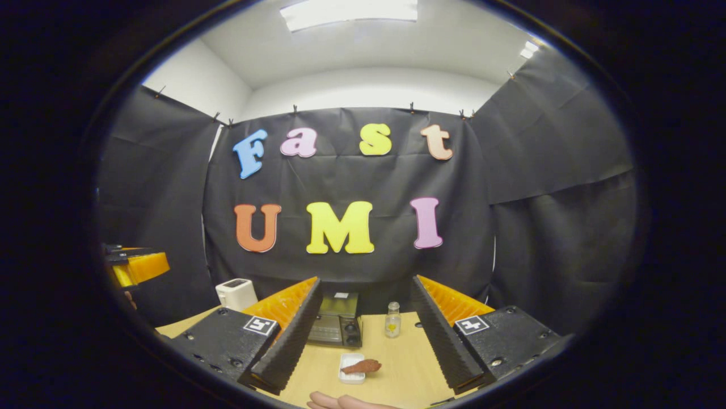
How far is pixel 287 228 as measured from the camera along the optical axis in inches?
35.91

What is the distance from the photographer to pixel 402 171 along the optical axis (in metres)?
0.97

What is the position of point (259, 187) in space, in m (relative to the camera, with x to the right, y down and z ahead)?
(-0.608, -0.135, 0.927)

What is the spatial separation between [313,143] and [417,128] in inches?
25.89

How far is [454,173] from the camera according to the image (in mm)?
953

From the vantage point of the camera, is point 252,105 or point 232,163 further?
point 252,105

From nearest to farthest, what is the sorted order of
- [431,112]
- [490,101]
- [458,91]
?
[490,101]
[431,112]
[458,91]

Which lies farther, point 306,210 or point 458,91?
point 458,91

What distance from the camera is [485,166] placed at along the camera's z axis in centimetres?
92.7

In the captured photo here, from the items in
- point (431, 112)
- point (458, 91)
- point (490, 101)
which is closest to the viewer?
point (490, 101)

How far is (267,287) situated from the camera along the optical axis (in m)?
0.83

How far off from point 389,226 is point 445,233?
1.034ft

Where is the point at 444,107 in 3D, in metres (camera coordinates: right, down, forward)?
(0.667, -0.944, 1.186)

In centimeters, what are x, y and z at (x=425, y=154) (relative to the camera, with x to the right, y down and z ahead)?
(35.8, -35.1, 98.7)

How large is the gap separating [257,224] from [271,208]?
0.14 meters

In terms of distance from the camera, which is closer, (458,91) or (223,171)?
(223,171)

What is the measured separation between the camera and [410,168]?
0.97m

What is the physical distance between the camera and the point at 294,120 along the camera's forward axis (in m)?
1.00

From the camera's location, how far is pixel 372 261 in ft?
2.94

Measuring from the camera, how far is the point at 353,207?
37.34 inches

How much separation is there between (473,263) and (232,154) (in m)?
1.64

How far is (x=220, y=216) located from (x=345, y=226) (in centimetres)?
75.8

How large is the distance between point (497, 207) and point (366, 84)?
5.369ft
